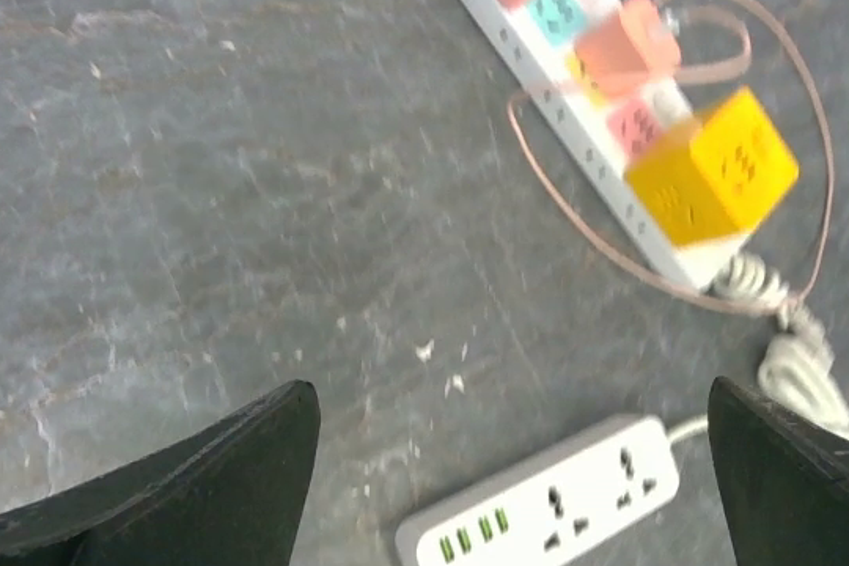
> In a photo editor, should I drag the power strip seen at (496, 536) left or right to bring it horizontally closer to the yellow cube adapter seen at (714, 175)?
Right
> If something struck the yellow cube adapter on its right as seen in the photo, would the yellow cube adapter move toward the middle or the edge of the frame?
The middle
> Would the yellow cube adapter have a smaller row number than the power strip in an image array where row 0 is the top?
Yes
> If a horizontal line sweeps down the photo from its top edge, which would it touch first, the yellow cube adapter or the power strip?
The yellow cube adapter
